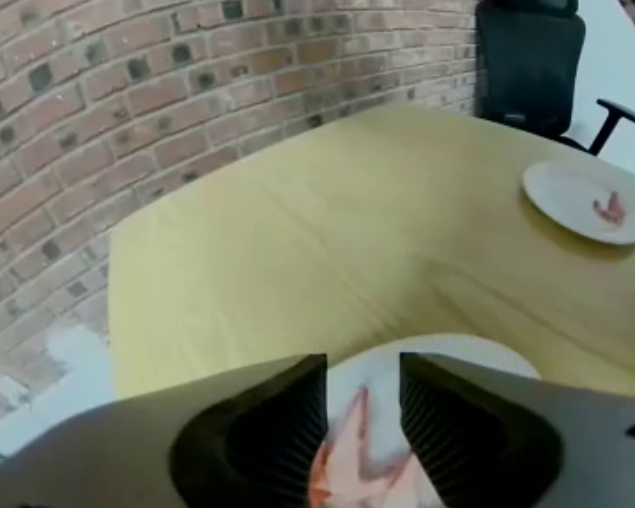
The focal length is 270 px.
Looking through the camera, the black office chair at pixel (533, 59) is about 67.5 centimetres away.
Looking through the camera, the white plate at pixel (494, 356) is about 13.2 centimetres away.
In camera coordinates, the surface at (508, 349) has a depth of 13.0 centimetres.
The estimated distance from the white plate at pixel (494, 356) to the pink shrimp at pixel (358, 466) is 9.7 centimetres.
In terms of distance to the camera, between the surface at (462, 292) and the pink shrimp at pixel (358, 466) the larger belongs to the surface at (462, 292).
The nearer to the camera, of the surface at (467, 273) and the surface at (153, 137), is the surface at (467, 273).
